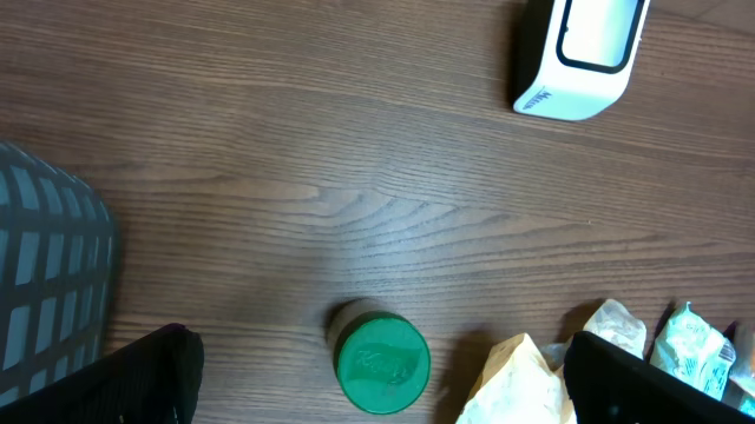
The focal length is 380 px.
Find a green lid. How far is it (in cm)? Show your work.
Pixel: (383, 353)
Edge pixels: (350, 398), (417, 331)
Size in pixels = sqrt((417 - 350)**2 + (398 - 331)**2) = 95 px
True size ~ 6.3 cm
Distance from the camera = focal length * true size / size in pixels = 380 * 6.3 / 95 = 25.2 cm
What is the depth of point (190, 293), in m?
0.316
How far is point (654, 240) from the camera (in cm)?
40.9
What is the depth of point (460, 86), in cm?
37.7
